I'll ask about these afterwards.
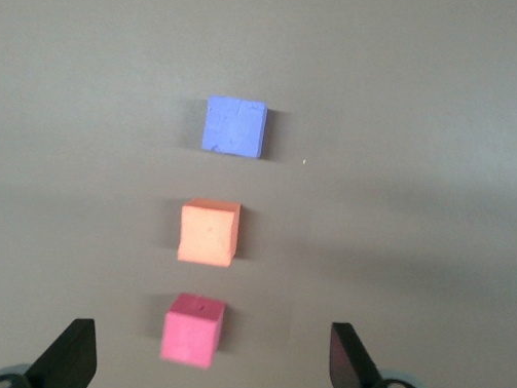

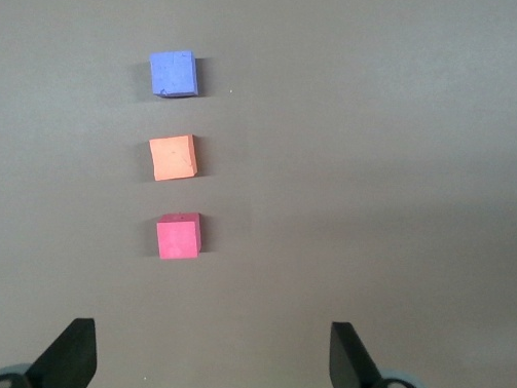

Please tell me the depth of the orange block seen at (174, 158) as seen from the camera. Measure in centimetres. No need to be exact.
approx. 59cm
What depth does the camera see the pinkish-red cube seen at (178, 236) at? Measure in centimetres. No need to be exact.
approx. 61cm
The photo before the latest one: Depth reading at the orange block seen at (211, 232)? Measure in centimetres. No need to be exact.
approx. 44cm
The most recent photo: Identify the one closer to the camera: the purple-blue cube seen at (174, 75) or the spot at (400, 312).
the purple-blue cube seen at (174, 75)
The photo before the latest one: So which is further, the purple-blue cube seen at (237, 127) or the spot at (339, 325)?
the purple-blue cube seen at (237, 127)
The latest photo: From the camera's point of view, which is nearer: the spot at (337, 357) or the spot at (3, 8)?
the spot at (337, 357)
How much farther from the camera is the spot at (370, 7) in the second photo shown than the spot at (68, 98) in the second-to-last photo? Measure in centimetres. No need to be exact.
14cm
